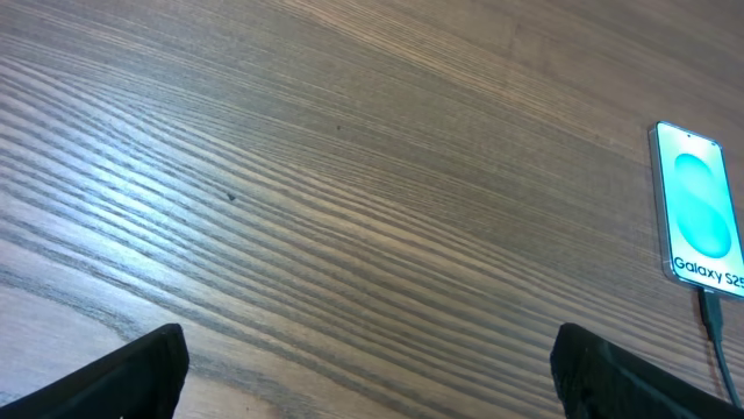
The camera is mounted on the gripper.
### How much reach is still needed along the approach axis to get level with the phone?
about 7.3 inches

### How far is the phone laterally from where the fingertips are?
right by 10.1 inches

